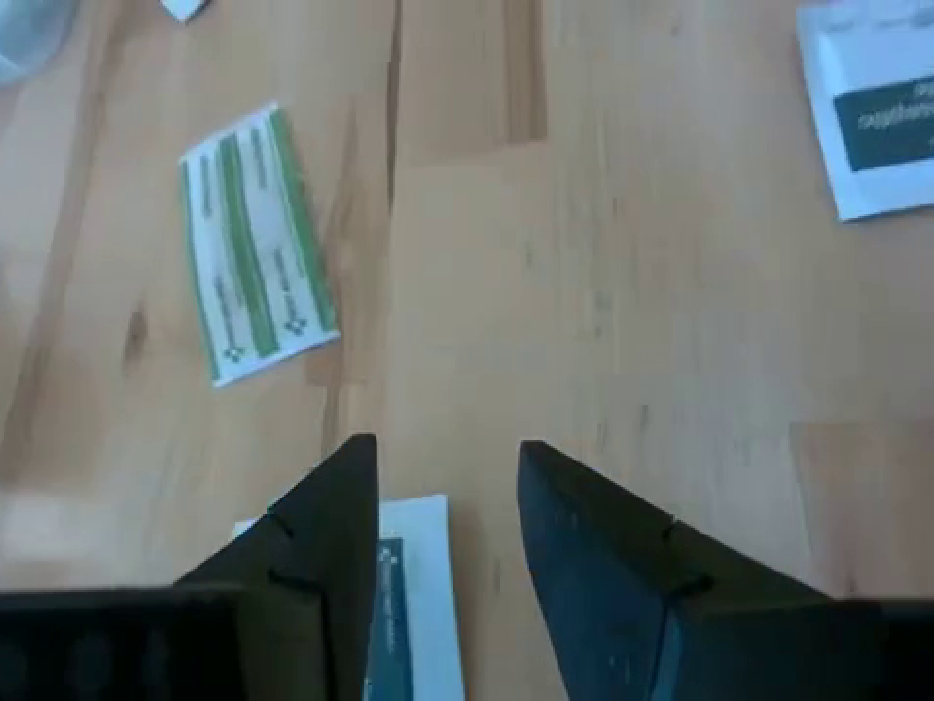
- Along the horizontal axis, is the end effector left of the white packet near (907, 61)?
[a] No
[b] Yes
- [b]
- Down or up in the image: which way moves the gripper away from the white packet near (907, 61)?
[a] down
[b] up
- [a]
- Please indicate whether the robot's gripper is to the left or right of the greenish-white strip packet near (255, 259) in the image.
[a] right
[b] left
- [a]
